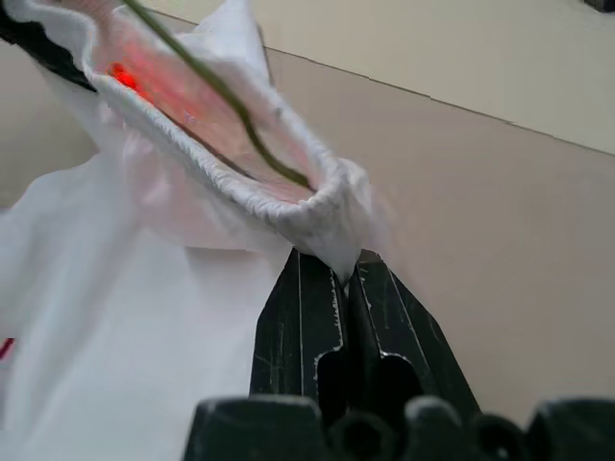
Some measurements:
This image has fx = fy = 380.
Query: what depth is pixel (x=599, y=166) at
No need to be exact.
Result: approx. 11 in
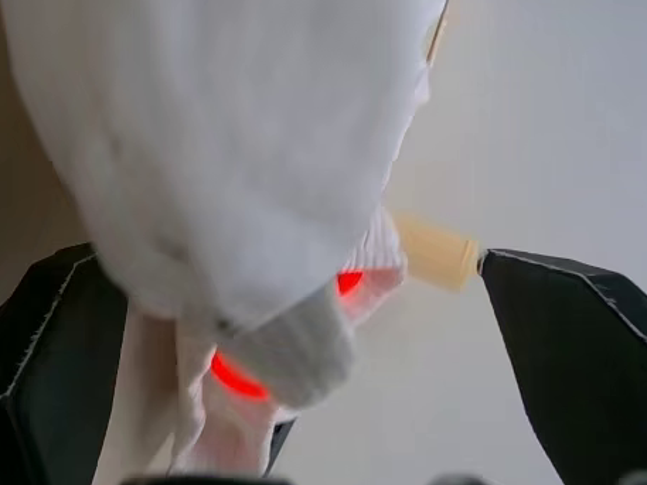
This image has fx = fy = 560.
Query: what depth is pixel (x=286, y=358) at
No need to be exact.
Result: approx. 3 in
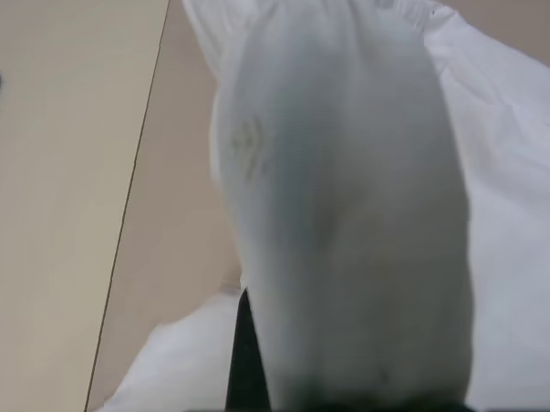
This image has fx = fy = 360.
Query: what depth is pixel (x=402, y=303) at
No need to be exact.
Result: approx. 3 in
